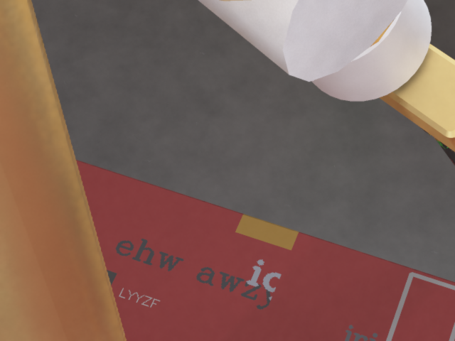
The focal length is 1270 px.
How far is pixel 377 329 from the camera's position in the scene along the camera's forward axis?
883 millimetres

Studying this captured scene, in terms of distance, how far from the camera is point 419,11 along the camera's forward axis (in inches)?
23.74

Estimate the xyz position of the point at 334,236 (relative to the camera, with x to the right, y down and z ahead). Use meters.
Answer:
(0.158, 0.097, 1.875)

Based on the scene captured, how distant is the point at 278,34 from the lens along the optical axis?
0.492 meters

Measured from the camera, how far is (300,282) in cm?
90.4

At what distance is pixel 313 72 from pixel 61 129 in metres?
0.145

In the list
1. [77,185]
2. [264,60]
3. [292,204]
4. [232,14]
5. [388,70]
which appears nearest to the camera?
[77,185]

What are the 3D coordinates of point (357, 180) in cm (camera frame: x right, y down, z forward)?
(19.7, 1.5, 193.1)

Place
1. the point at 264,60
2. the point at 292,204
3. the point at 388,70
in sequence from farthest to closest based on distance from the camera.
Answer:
the point at 264,60 > the point at 292,204 > the point at 388,70

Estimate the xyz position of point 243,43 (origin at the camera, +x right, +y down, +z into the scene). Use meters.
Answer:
(0.026, -0.208, 2.082)

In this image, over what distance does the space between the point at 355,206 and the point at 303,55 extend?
4.615ft

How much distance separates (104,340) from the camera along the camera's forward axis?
529 mm

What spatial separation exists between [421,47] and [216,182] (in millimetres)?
1323

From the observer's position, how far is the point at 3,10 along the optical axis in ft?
1.133

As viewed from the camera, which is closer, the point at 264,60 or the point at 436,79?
the point at 436,79

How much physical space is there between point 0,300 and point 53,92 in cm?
8.8

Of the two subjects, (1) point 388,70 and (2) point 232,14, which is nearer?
(2) point 232,14

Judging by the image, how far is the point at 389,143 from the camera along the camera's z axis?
6.460 feet

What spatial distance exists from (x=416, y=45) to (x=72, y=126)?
142.0 centimetres

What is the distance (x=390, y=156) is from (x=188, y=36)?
1.300 feet

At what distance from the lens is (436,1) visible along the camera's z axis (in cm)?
185.6

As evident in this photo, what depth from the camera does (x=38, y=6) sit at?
212.6 centimetres
